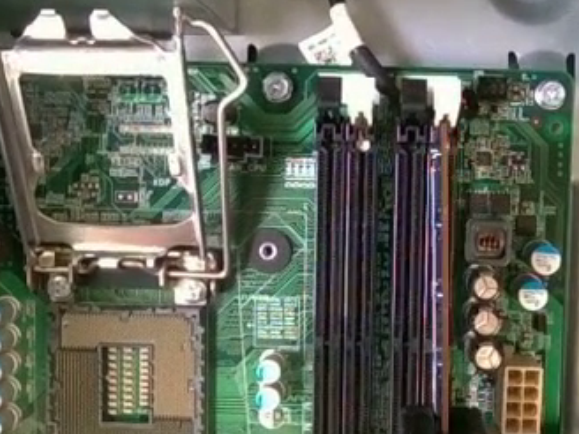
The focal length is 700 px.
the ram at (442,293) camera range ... 0.168 metres
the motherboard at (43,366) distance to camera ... 0.199 metres
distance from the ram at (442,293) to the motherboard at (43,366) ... 0.109 metres
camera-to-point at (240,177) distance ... 0.188 metres
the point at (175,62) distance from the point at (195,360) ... 0.078 metres
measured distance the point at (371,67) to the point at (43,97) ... 0.086 metres
